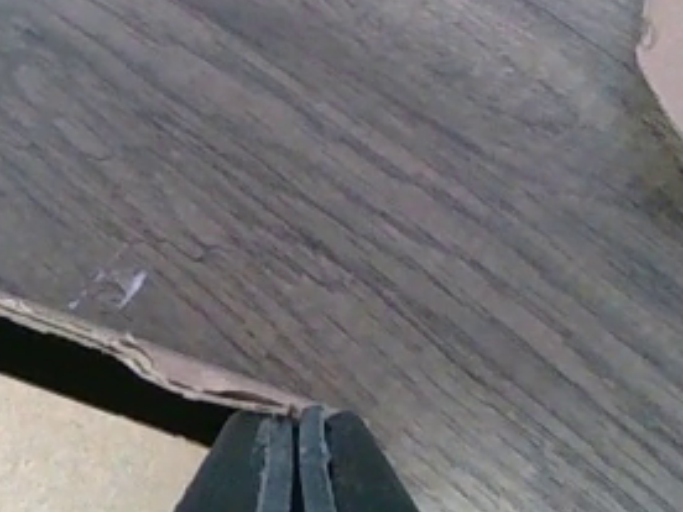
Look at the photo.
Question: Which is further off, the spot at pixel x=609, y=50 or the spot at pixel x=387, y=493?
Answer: spot at pixel x=609, y=50

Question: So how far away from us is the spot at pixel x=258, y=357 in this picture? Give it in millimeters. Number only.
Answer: 263

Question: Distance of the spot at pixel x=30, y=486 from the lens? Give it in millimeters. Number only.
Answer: 114

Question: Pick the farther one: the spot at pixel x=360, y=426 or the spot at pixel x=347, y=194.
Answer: spot at pixel x=347, y=194

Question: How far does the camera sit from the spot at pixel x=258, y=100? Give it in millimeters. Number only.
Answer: 286

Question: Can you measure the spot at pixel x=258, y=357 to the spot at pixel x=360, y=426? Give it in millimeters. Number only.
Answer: 173

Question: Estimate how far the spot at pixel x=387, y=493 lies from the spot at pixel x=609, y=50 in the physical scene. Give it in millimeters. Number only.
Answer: 229

